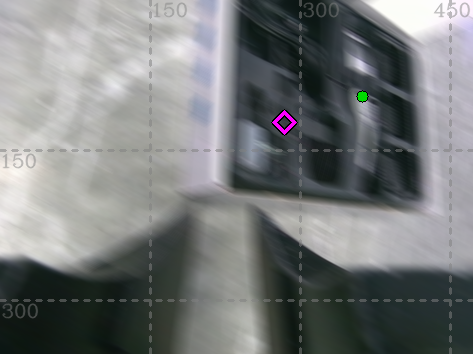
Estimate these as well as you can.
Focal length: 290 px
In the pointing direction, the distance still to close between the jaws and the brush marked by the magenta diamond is nine centimetres.
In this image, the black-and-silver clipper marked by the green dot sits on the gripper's right.
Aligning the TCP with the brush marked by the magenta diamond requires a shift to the right.
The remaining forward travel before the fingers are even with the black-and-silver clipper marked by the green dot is sixteen centimetres.
